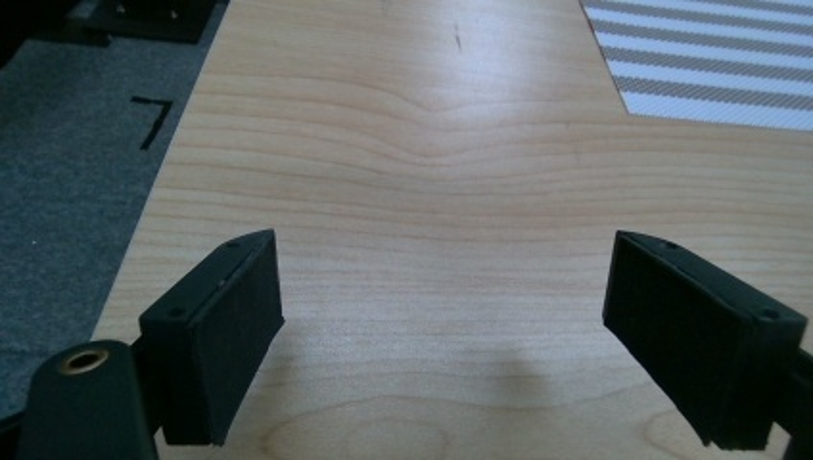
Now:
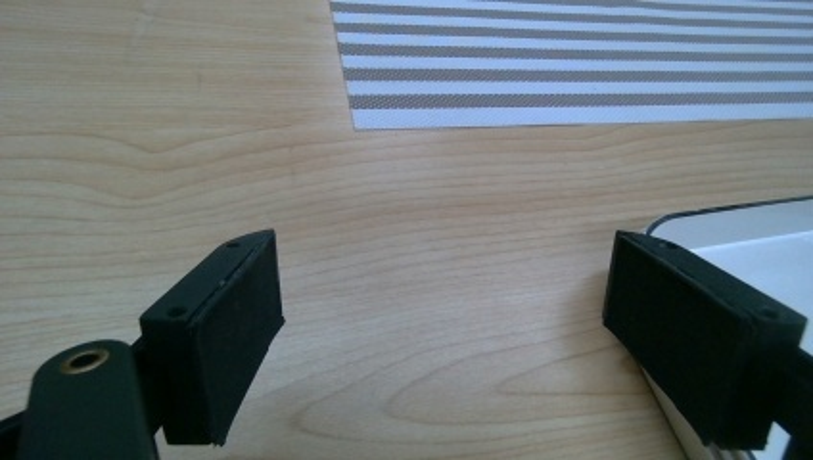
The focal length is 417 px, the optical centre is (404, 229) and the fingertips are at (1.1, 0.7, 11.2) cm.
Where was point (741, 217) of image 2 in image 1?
out of view
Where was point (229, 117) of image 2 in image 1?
[497, 84]
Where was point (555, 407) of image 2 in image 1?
out of view
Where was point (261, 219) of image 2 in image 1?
[554, 197]
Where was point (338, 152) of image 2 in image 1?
[616, 135]
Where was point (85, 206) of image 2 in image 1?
[377, 157]
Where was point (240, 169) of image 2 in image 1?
[521, 140]
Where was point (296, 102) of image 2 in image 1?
[560, 76]
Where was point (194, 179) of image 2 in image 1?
[477, 144]
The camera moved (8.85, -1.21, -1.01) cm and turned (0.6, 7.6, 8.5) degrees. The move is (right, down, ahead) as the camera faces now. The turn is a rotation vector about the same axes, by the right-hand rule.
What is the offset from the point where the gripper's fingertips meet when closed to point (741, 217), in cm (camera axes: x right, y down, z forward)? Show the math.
Match in image 1: out of view, so can't triangulate
Depth ~ 17.6 cm
Right of the camera ~ 14.4 cm
Down from the camera ~ -0.5 cm
From the fingertips = (right, down, depth) - fingertips = (14.4, -0.5, 17.6) - (1.1, 0.7, 11.2) = (13.3, -1.2, 6.4) cm
Between the fingers? no
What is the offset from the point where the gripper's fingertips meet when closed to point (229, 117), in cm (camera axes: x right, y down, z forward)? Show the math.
Match in image 1: (497, 84)
Lens distortion: small
With the camera's turn undone = (497, 84) rotated by (-0.6, -7.6, -8.5) degrees = (419, 83)
Parallax in x = 419 - 229 = 190 px
Pixels from centre = 419 - 404 = 15 px
Depth = (focal length * move right - pixels from centre * move ahead) / parallax = (417 * 8.85 - 15 * (-1.01)) / 190 = (3690.45 - (-15.15)) / 190 = 3705.6 / 190 = 19.5 cm
Right of the camera = (x - centre x) * depth / focal length = (229 - 404) * 19.5 / 417 = -8.2 cm
Down from the camera = (y - centre y) * depth / focal length = (117 - 229) * 19.5 / 417 = -5.2 cm
From the fingertips = (right, down, depth) - fingertips = (-8.2, -5.2, 19.5) - (1.1, 0.7, 11.2) = (-9.3, -5.9, 8.3) cm
Between the fingers? no
